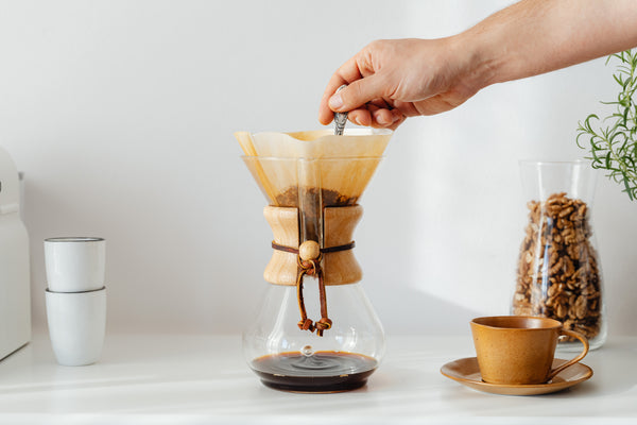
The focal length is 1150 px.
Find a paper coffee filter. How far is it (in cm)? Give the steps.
Pixel: (313, 163)
Edge pixels: (246, 165), (380, 159)
Apparent size = √((380 - 246)² + (165 - 159)²) = 134 px
Real size ≈ 12.0 cm
Depth = focal length · real size / apparent size = 1150 · 12.0 / 134 = 103.0 cm
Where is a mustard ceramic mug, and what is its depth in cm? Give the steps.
Pixel: (519, 349)
Edge pixels: (476, 347), (587, 351)
Apparent size = √((587 - 476)² + (351 - 347)²) = 111 px
Real size ≈ 10.0 cm
Depth = focal length · real size / apparent size = 1150 · 10.0 / 111 = 103.6 cm
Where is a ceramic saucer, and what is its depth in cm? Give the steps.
Pixel: (476, 381)
Edge pixels: (441, 372), (589, 377)
Apparent size = √((589 - 441)² + (377 - 372)²) = 148 px
Real size ≈ 13.9 cm
Depth = focal length · real size / apparent size = 1150 · 13.9 / 148 = 108.0 cm
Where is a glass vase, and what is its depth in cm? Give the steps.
Pixel: (561, 252)
Edge pixels: (552, 163), (571, 350)
Apparent size = √((571 - 552)² + (350 - 163)²) = 188 px
Real size ≈ 19.5 cm
Depth = focal length · real size / apparent size = 1150 · 19.5 / 188 = 119.3 cm
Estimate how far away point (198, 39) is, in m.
1.301
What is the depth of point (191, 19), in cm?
130.0
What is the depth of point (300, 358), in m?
1.054
